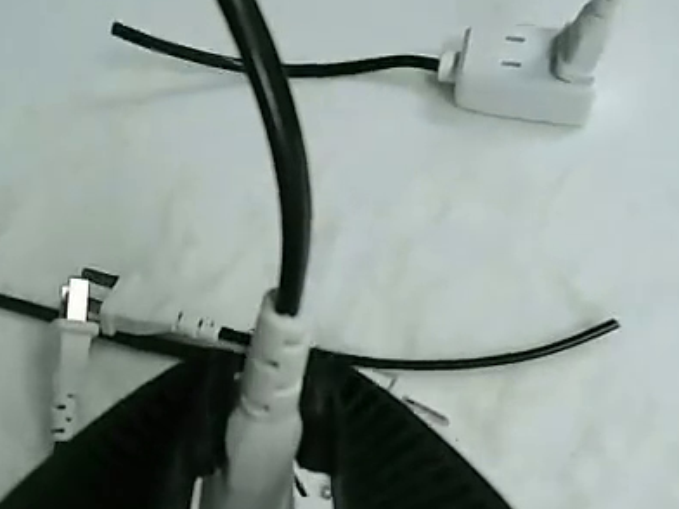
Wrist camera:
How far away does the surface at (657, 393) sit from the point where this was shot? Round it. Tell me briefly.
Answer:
Looking through the camera, the surface at (657, 393) is about 24 cm away.
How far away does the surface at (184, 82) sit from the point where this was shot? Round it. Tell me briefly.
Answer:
Looking through the camera, the surface at (184, 82) is about 32 cm away.
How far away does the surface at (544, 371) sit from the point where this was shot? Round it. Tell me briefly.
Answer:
Looking through the camera, the surface at (544, 371) is about 25 cm away.
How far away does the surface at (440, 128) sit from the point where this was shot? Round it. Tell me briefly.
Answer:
Looking through the camera, the surface at (440, 128) is about 30 cm away.
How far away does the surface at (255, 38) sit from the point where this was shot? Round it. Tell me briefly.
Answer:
Looking through the camera, the surface at (255, 38) is about 9 cm away.
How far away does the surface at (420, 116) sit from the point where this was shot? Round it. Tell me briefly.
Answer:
Looking through the camera, the surface at (420, 116) is about 30 cm away.
